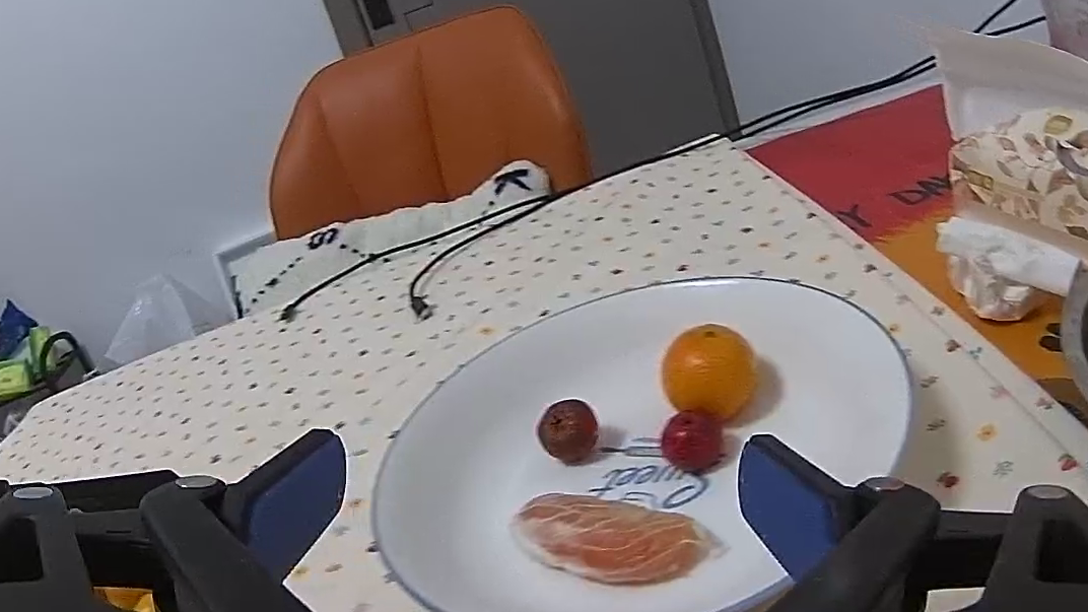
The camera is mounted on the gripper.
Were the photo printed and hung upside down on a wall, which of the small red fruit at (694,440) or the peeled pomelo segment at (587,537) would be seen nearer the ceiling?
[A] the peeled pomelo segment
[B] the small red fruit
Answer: A
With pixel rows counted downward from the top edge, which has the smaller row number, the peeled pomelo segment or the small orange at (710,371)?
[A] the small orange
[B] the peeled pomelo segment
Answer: A
